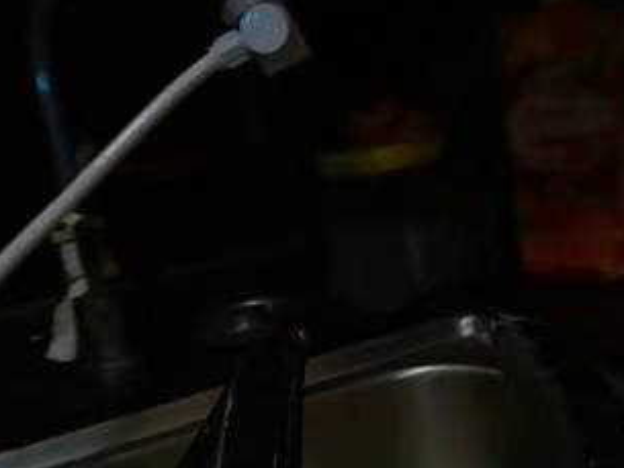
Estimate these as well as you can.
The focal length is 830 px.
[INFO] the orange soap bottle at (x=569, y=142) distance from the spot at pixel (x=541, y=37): 7.9 cm
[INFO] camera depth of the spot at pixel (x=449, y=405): 58.4 cm
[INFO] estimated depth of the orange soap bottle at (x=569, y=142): 59.1 cm
